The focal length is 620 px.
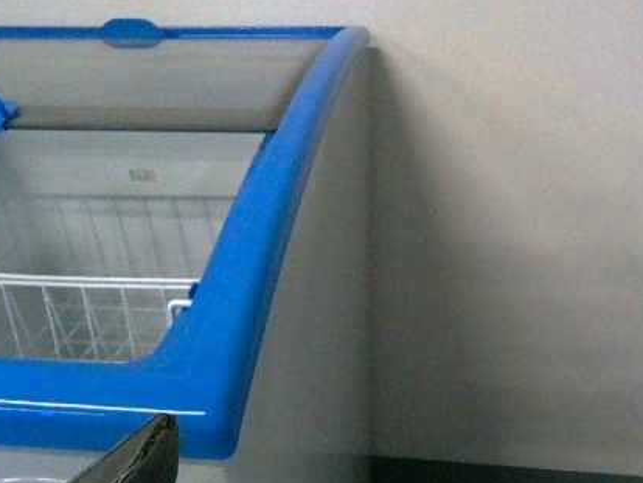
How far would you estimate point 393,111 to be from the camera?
0.745m

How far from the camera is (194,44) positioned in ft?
2.280

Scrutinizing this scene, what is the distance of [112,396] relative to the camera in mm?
253

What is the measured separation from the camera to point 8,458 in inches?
10.65

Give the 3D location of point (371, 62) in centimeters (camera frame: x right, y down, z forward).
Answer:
(5.9, -20.3, 72.4)

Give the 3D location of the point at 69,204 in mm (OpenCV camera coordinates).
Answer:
(-328, -47, 846)

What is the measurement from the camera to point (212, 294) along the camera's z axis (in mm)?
301

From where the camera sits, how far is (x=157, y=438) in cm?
9.1

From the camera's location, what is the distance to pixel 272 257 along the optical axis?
12.63 inches

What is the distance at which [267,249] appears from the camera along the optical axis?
1.066 ft

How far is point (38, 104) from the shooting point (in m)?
0.520

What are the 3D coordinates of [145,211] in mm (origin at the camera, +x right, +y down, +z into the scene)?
(-225, -36, 826)
